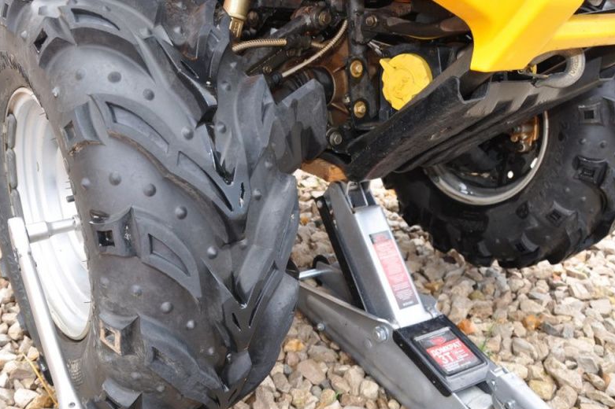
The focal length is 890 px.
[request] Is the yellow plastic cap at column 405, row 78 nearer to the camera than the white wheel rim at column 51, row 206, or the other way round?
[reply] the yellow plastic cap
[request] What's the depth of point column 304, row 322 in this frame in cm?
[reply] roughly 131 cm
[request] Which is nearer to the camera, would you say: point column 245, row 187 or point column 455, row 279?
[reply] point column 245, row 187
[request] How far into the scene is point column 578, row 342, counting from the camera in cm?
[reply] roughly 132 cm
